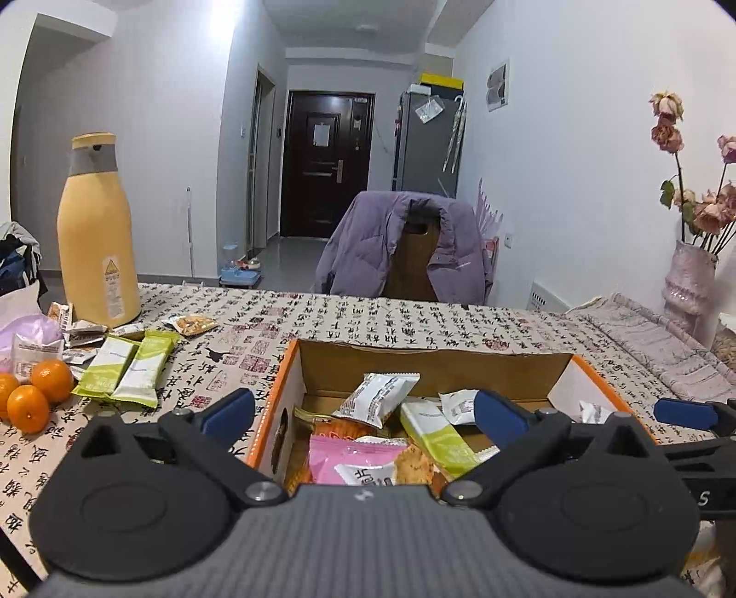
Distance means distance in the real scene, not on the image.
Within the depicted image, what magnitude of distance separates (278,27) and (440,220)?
3.549m

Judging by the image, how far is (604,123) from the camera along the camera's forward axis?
912mm

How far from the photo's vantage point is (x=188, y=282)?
8.460 feet

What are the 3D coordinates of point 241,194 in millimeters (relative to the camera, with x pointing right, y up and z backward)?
(-1169, 1060, -2981)

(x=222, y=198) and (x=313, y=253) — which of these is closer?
(x=222, y=198)

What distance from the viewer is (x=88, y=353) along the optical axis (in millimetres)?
334

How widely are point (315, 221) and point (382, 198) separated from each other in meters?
3.577

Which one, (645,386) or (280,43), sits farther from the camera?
(280,43)

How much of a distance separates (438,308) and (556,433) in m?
0.571

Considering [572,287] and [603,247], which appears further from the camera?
[572,287]

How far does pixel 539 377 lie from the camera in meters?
0.361

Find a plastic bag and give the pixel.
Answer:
(25, 331)

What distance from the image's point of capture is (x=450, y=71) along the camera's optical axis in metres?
2.935

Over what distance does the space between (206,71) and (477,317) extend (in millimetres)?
2686

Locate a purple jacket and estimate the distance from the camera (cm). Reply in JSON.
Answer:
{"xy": [374, 238], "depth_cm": 114.2}

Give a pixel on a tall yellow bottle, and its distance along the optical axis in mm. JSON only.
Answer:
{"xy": [99, 234], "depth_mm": 384}

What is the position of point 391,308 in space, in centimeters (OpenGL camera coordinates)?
(4.8, -0.2, -62.6)

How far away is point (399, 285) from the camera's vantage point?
1214 millimetres

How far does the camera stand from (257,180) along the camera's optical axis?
3518mm

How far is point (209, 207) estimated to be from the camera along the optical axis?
2401mm

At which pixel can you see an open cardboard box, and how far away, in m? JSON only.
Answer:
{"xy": [321, 363], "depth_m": 0.349}
